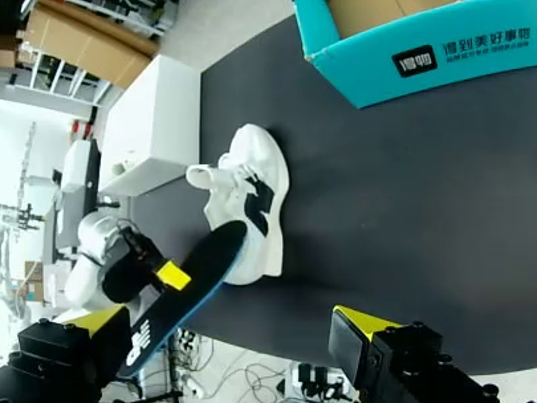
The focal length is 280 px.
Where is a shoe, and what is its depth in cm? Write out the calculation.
Pixel: (249, 180)
Opposite edges: (228, 151), (277, 276)
Apparent span = sqrt((277 - 228)^2 + (276 - 151)^2) = 134 px
Physical span: about 23.2 cm
Depth = focal length * physical span / apparent span = 280 * 23.2 / 134 = 48.5 cm
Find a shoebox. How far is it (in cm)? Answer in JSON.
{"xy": [435, 17], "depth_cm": 18.1}
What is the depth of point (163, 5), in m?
2.799
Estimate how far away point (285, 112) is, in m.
0.510
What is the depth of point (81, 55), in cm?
281.5
